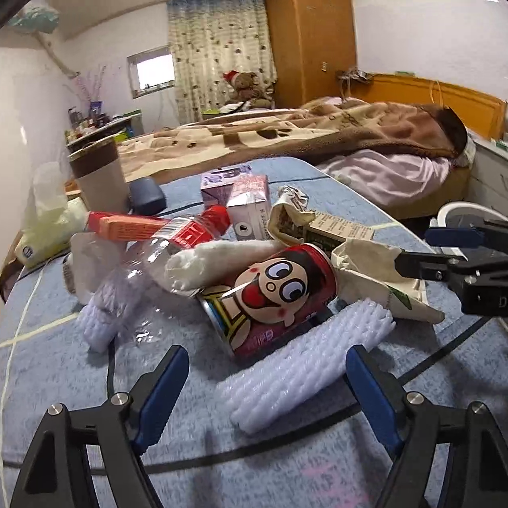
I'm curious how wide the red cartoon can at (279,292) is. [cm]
Somewhere near 4.5 cm.
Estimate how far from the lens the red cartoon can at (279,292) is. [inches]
Approximately 5.5 in.
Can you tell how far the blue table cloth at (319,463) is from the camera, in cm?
Depth: 10.4 cm.
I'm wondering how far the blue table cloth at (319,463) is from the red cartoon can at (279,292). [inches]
Around 3.9 in.
